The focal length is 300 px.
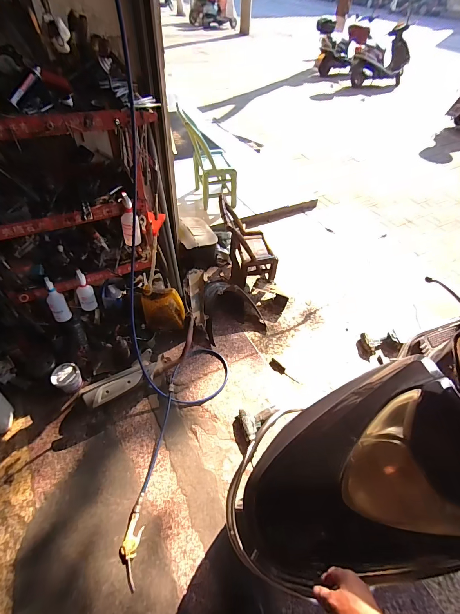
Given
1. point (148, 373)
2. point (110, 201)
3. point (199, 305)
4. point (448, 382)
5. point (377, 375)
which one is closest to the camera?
point (448, 382)

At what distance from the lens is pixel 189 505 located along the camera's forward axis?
114.5 cm

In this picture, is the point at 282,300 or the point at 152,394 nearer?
the point at 152,394

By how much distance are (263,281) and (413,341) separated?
859 millimetres

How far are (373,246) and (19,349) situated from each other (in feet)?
7.819

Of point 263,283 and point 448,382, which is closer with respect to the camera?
point 448,382

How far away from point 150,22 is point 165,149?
0.431m

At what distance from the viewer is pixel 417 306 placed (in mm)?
1813

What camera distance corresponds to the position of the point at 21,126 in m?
0.909

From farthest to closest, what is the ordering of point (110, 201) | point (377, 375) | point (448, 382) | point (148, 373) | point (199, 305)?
point (199, 305), point (148, 373), point (110, 201), point (377, 375), point (448, 382)

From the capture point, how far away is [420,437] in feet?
2.197

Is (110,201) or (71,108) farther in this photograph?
(110,201)

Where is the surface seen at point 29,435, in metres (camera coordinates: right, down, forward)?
(-0.865, 0.553, 1.286)

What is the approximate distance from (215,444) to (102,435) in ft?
1.622

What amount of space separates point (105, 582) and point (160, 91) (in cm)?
183.5

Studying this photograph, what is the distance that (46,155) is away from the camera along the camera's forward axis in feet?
3.752

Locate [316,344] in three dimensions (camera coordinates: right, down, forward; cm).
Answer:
(49.0, 20.9, 167.7)

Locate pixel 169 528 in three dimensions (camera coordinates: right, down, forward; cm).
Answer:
(-22.3, 81.5, 109.5)

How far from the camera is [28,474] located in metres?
1.174

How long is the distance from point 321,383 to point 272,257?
78.8 centimetres

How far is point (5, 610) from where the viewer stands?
0.941 meters

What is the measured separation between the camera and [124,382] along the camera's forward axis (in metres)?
1.331

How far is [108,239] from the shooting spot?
4.689 feet
